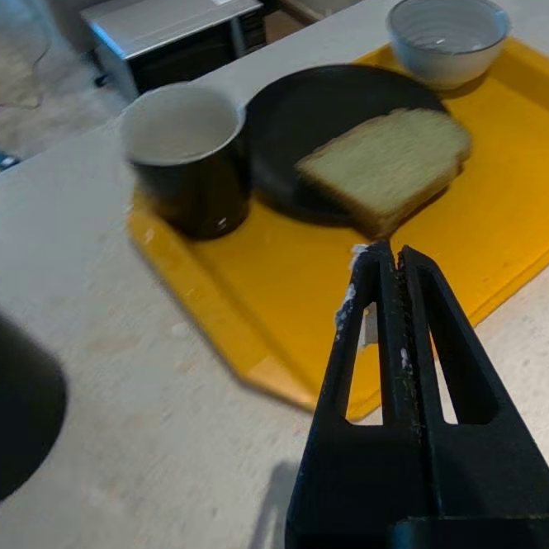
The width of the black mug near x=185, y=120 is seventy-seven millimetres.
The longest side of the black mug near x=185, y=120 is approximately one hundred eighteen millimetres.
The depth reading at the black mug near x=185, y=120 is four hundred thirty-three millimetres.
